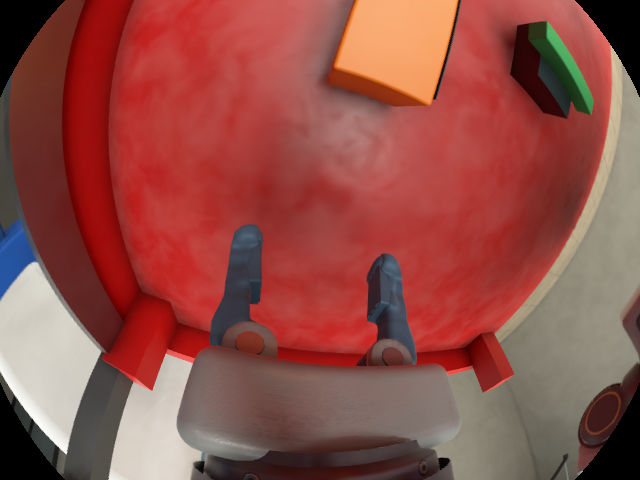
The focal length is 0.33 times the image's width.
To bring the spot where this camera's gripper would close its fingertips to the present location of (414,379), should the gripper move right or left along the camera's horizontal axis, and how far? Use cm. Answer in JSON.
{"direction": "right", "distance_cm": 2.6}

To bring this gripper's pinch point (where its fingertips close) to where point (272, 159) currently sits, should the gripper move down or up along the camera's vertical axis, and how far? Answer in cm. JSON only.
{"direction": "up", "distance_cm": 6.8}

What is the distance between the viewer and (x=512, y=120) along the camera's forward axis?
116 mm

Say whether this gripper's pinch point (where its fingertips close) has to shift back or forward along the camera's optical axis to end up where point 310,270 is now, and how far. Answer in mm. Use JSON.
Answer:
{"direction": "forward", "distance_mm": 80}

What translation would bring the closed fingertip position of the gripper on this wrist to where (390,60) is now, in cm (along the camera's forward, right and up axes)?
(-5.6, 3.2, 8.9)

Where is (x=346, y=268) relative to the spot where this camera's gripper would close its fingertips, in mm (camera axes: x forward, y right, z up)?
(80, 27, -19)

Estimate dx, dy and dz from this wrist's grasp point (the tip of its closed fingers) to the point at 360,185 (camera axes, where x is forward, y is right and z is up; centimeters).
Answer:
(3.4, 3.2, 5.1)

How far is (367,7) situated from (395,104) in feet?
0.216

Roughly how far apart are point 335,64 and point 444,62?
56 millimetres

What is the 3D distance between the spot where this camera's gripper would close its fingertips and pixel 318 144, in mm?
78

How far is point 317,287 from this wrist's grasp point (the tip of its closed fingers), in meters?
0.101

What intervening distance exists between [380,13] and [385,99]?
0.184 feet

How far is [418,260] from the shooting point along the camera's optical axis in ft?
0.659

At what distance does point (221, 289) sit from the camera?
21.6 centimetres

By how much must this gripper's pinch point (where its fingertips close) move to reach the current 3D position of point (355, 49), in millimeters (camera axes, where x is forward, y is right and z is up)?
(-59, 16, 91)

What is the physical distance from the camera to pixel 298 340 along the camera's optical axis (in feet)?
0.904

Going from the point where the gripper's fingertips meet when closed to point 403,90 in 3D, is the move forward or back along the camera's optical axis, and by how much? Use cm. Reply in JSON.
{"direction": "back", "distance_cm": 4.8}

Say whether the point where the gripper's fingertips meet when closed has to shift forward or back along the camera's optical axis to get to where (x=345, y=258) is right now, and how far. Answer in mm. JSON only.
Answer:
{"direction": "forward", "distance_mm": 73}

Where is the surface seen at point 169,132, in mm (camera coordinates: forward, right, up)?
(123, -120, 86)

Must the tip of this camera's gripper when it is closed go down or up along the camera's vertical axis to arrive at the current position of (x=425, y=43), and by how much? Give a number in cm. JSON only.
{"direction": "up", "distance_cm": 10.1}
